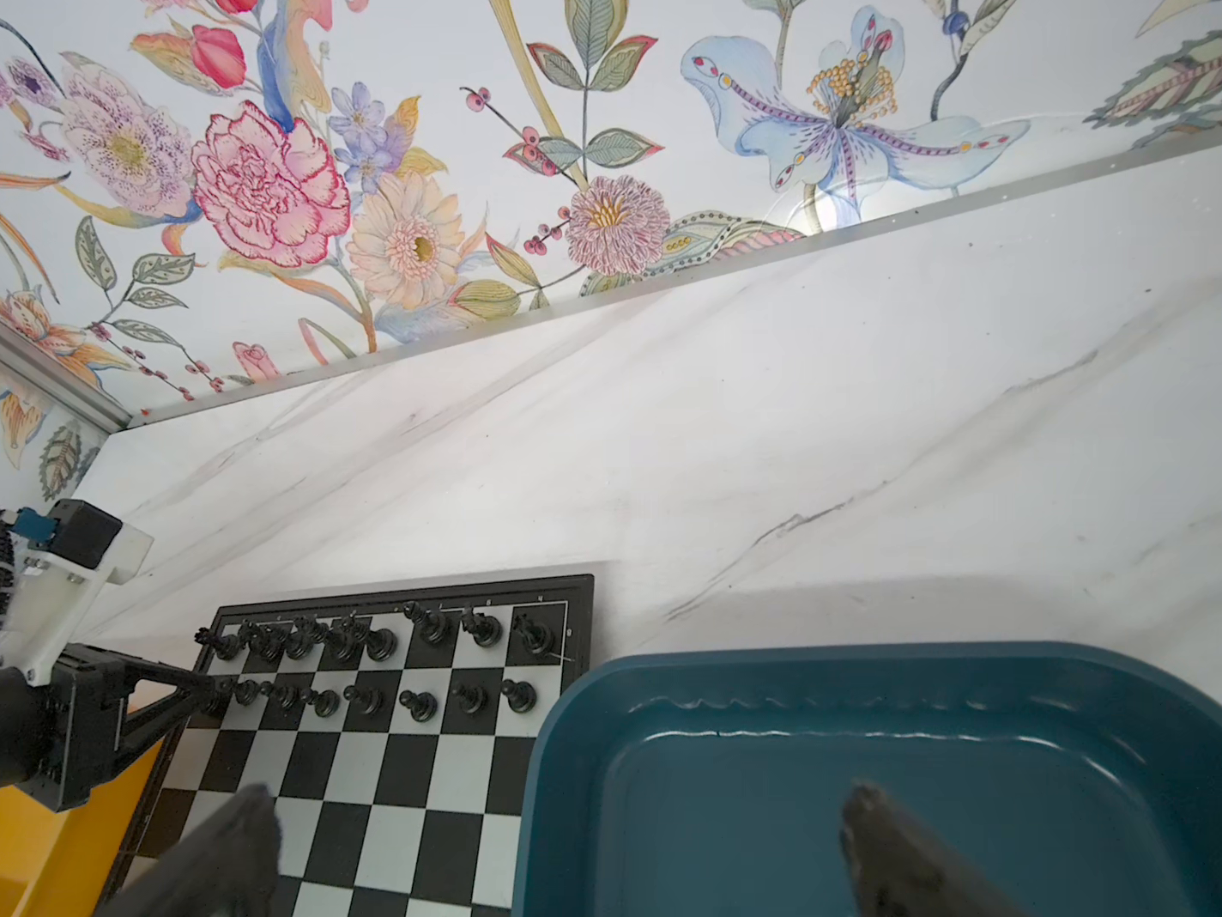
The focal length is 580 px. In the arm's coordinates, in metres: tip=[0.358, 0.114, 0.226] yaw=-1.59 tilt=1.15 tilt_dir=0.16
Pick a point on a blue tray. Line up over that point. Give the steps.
Blue tray: pixel (1087, 778)
Going straight down, the gripper lands at: (734, 898)
Gap right in the picture ~ 0.143 m
Gap up in the picture ~ 0.032 m
Picture right, in the arm's axes = (cos(yaw), sin(yaw)) = (cos(-1.59), sin(-1.59)) = (-0.019, -1.000)
Picture up, in the arm's axes = (-sin(yaw), cos(yaw)) = (1.000, -0.019)
Move = gap right * picture right + gap up * picture up = 0.143 * (-0.019, -1.000) + 0.032 * (1.000, -0.019) = (0.029, -0.144) m
Goal = tip + move = (0.358, 0.114) + (0.029, -0.144) = (0.387, -0.030) m
Distance to move = sqrt(0.029**2 + (-0.144)**2) = 0.147 m
Lined up to begin with (within 0.02 m)? 0.147 >= 0.02, so no
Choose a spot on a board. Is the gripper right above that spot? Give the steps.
Board: pixel (401, 796)
Going straight down, the gripper lands at: (734, 898)
Gap right in the picture ~ -0.168 m
Gap up in the picture ~ 0.049 m
Picture right, in the arm's axes = (cos(yaw), sin(yaw)) = (cos(-1.59), sin(-1.59)) = (-0.019, -1.000)
Picture up, in the arm's axes = (-sin(yaw), cos(yaw)) = (1.000, -0.019)
Move = gap right * picture right + gap up * picture up = -0.168 * (-0.019, -1.000) + 0.049 * (1.000, -0.019) = (0.052, 0.167) m
Goal = tip + move = (0.358, 0.114) + (0.052, 0.167) = (0.410, 0.281) m
Distance to move = sqrt(0.052**2 + 0.167**2) = 0.175 m
Lined up (within 0.02 m)? 0.175 >= 0.02, so no
